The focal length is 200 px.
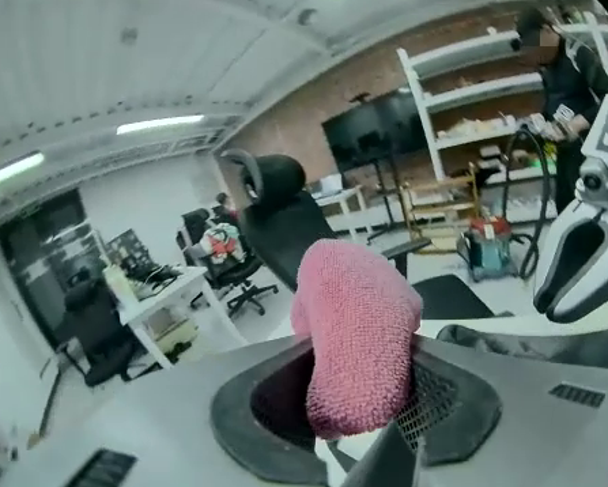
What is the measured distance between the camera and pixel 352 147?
2.41 m

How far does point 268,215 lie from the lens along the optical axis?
442mm

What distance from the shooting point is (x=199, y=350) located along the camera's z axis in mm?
1843

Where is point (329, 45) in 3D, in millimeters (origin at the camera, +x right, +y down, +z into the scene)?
(217, -2760, 2167)

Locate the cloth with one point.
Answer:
(354, 332)

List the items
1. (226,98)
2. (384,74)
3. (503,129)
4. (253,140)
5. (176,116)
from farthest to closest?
(253,140)
(226,98)
(176,116)
(384,74)
(503,129)

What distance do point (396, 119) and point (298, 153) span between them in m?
1.80

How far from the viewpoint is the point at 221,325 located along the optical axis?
2145mm

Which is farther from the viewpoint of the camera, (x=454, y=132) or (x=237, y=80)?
(x=237, y=80)

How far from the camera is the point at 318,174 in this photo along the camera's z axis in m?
3.29

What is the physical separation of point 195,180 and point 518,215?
558.8 centimetres

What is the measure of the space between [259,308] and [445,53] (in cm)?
305.6

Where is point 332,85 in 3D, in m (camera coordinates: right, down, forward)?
(0.318, -2.289, 2.495)

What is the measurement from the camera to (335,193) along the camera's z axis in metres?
2.72

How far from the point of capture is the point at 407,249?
815 millimetres

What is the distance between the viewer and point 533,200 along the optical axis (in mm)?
1292

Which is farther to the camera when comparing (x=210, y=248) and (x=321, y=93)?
(x=321, y=93)

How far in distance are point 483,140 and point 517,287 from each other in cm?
168.3
